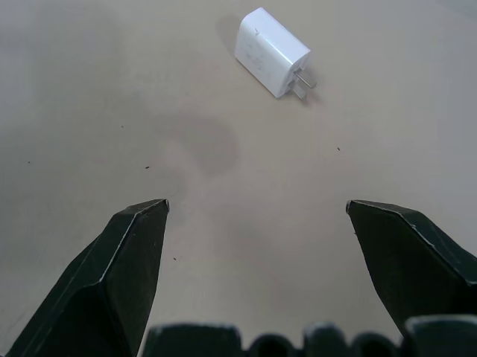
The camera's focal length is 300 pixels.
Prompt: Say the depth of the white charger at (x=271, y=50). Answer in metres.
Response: 0.19 metres

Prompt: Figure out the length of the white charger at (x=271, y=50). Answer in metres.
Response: 0.06 metres

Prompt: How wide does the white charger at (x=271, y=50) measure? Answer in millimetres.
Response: 38 millimetres

